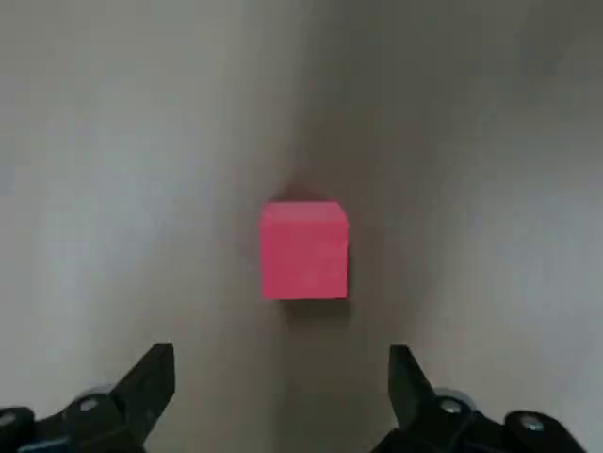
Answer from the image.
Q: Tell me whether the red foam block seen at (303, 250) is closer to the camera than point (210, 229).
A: Yes
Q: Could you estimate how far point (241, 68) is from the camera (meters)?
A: 0.273 m
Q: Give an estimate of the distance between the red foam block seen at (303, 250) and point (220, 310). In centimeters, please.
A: 12.3 cm
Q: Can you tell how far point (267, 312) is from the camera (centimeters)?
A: 33.1 cm
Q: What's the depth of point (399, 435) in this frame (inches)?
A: 3.1 in
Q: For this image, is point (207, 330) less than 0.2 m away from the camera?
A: No
